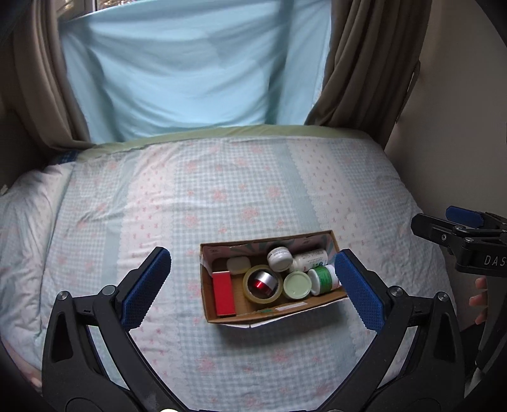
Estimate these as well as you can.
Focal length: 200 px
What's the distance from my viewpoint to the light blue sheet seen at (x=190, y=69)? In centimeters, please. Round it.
73 centimeters

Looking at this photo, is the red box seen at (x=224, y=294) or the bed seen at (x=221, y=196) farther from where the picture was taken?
the bed

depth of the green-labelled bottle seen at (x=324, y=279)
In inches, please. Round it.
16 inches

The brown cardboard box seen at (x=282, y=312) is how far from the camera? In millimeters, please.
334 millimeters

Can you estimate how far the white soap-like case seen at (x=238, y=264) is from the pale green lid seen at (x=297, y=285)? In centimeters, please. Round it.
16 centimeters

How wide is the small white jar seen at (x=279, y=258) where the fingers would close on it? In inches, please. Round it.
2 inches

